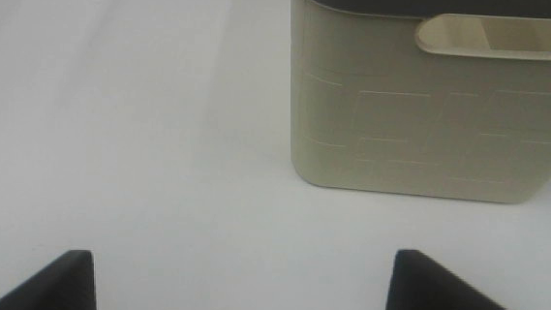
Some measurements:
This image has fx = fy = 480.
How far ahead of your fingertips is the beige basket near column 407, row 108, counting only the way the gripper faces? Report lengths in centimeters. Digits only.
22.5

How far sideways must you move the gripper to be aligned with the beige basket near column 407, row 108? Report lengths in centimeters. Digits only. Positive means left.
-12.0

